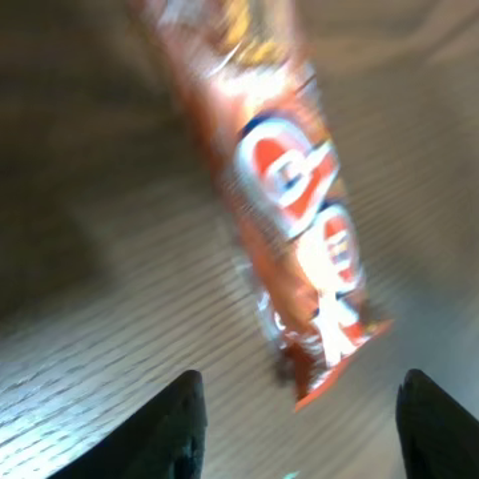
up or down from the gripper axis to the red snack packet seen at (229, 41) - Up.
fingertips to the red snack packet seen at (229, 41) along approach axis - 52 mm.
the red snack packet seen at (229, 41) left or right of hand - Left.
